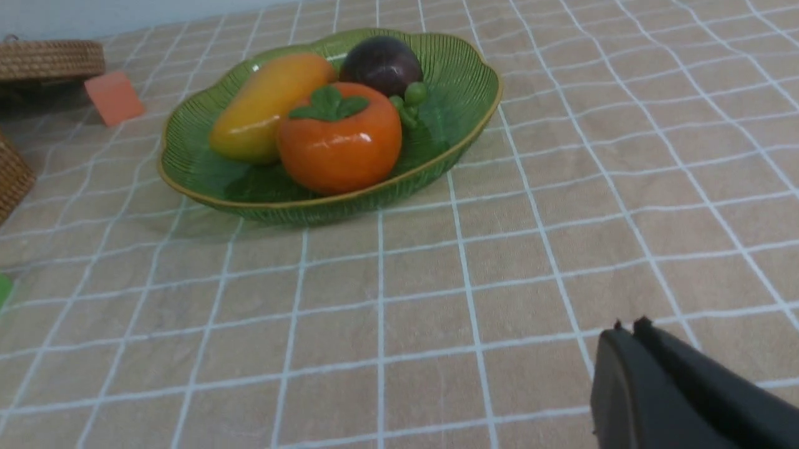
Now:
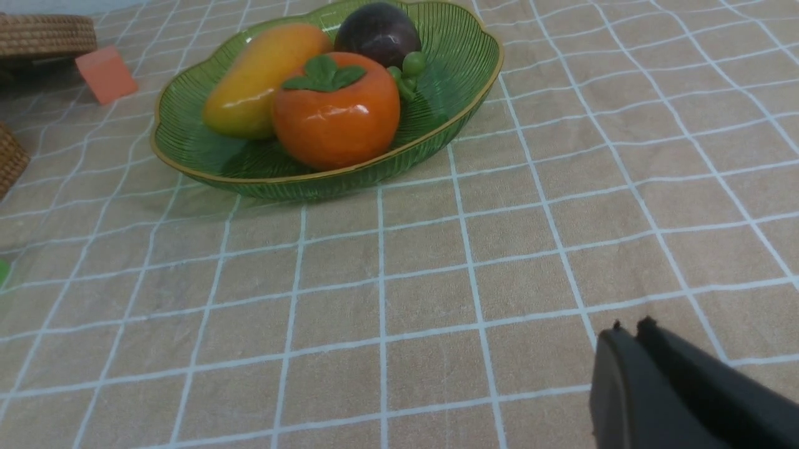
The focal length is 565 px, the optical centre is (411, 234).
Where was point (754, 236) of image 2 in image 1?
[746, 264]
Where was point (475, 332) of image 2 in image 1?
[473, 354]
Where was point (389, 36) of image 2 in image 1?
[392, 67]
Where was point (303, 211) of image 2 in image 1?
[305, 234]
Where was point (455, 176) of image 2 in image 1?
[455, 201]
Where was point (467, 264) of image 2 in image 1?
[465, 288]
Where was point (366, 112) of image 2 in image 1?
[368, 140]
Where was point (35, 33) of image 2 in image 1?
[46, 57]
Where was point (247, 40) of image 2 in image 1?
[254, 68]
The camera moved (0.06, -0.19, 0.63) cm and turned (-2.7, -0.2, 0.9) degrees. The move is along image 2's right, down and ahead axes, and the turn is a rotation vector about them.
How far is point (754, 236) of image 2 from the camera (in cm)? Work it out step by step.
Same point in image 1: (746, 264)
Lens distortion: small
With the camera's turn undone = (746, 264) rotated by (2.7, 0.2, -0.9) degrees = (748, 232)
Parallax in x = 748 - 754 = -6 px, too small to triangulate
Estimated depth ≈ 28.4 cm
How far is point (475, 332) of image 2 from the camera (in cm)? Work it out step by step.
Same point in image 1: (473, 354)
Lens distortion: small
With the camera's turn undone = (473, 354) rotated by (2.7, 0.2, -0.9) degrees = (476, 325)
Parallax in y = 325 - 332 = -7 px, too small to triangulate
Estimated depth ≈ 27.2 cm
